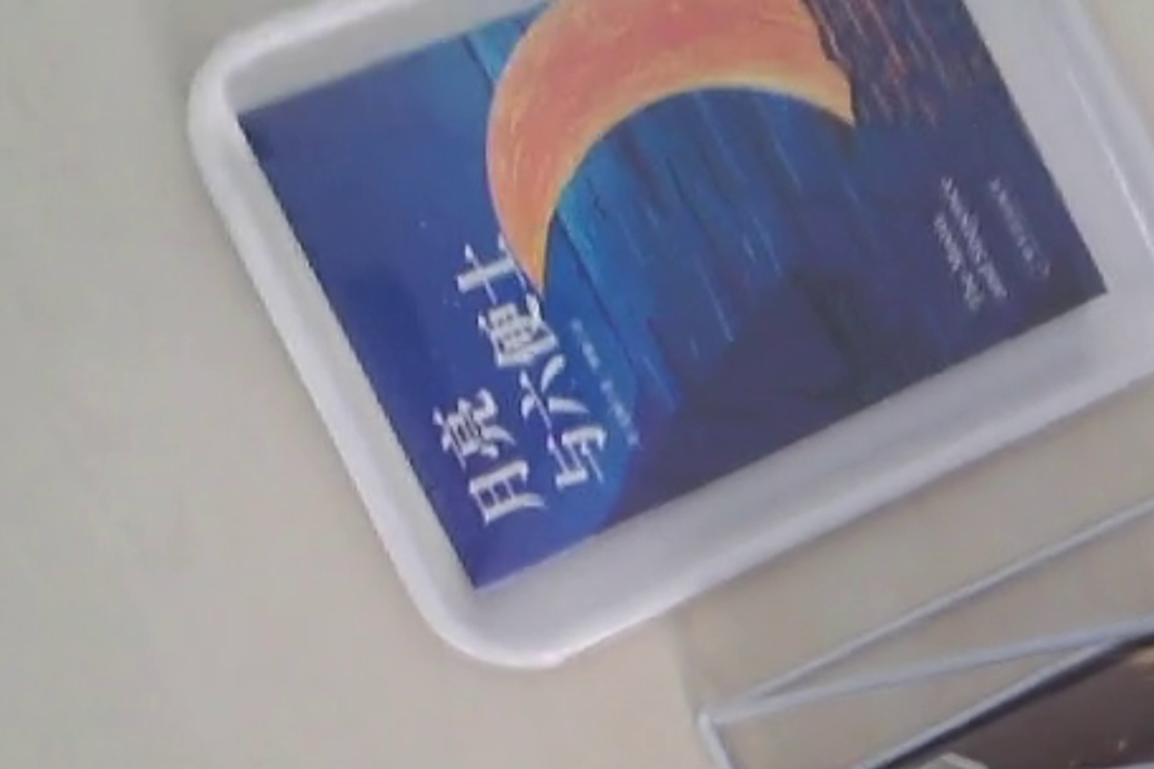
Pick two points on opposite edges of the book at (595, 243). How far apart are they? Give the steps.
Actual span ~ 21.1 cm
Opposite edges: (360, 359), (987, 50)
Span in the image = sqrt((987 - 360)**2 + (359 - 50)**2) = 699 px
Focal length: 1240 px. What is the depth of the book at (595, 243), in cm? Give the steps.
Depth = focal length * actual span / span in the image = 1240 * 21.1 / 699 = 37.4 cm
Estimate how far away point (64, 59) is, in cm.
33.5
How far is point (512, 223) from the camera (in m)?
0.35
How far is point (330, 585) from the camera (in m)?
0.34
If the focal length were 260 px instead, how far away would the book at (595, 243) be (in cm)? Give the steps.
Depth = focal length * actual span / span in the image = 260 * 21.1 / 699 = 7.8 cm
